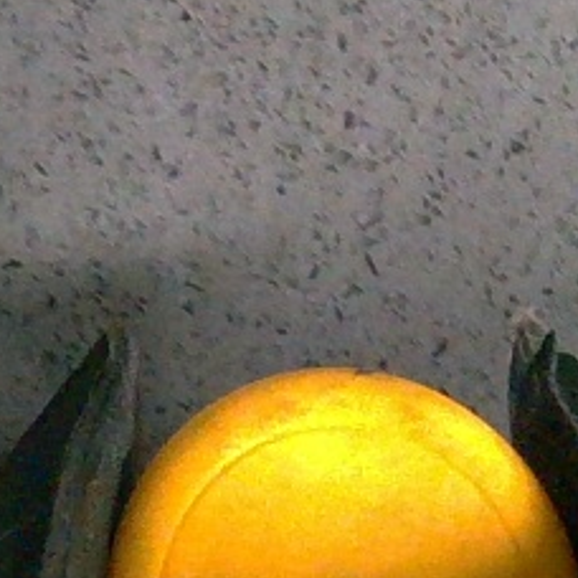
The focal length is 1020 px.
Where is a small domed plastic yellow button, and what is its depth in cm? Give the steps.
Position in the image: (346, 564)
Opposite edges: (115, 555), (571, 555)
Span in pixels = 571 − 115 = 456 px
Physical span ≈ 3.6 cm
Depth = focal length × physical span / span in pixels = 1020 × 3.6 / 456 = 8.1 cm
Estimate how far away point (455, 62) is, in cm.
18.5
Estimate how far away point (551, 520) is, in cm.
8.1
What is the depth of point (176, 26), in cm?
19.0
